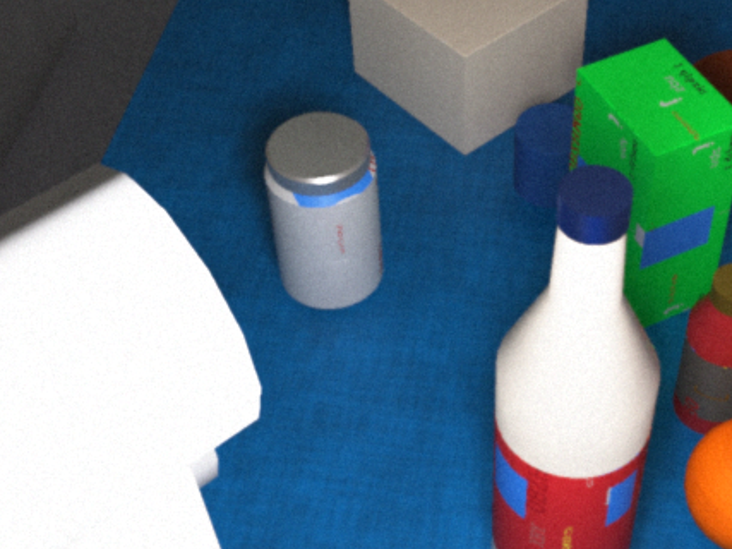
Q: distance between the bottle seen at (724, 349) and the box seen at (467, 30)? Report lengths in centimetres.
around 31.6 centimeters
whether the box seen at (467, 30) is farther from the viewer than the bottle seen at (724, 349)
yes
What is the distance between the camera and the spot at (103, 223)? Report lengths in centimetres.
around 34.6 centimeters
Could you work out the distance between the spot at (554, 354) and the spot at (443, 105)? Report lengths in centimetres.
around 42.5 centimeters
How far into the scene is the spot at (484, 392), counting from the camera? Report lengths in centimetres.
around 82.5 centimeters
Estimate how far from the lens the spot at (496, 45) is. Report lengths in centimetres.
around 91.5 centimeters
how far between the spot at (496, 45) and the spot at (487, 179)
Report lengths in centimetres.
around 10.0 centimeters
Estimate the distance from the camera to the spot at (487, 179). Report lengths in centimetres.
around 95.3 centimeters
